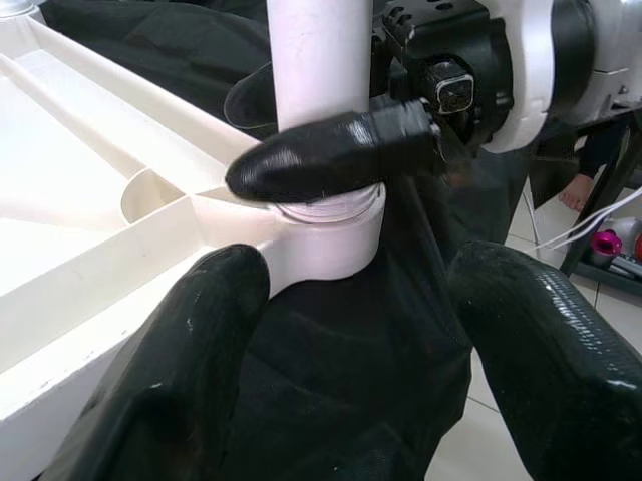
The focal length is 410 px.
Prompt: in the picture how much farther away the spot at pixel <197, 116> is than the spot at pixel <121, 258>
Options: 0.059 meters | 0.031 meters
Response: 0.059 meters

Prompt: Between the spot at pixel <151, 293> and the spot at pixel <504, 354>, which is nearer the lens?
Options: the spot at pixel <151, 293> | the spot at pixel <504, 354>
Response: the spot at pixel <504, 354>

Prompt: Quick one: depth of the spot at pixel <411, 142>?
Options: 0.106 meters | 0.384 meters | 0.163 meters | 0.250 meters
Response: 0.106 meters

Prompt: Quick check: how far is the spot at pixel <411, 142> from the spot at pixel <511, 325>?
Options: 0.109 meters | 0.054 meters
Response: 0.054 meters

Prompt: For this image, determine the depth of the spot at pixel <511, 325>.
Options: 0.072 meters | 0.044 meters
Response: 0.072 meters

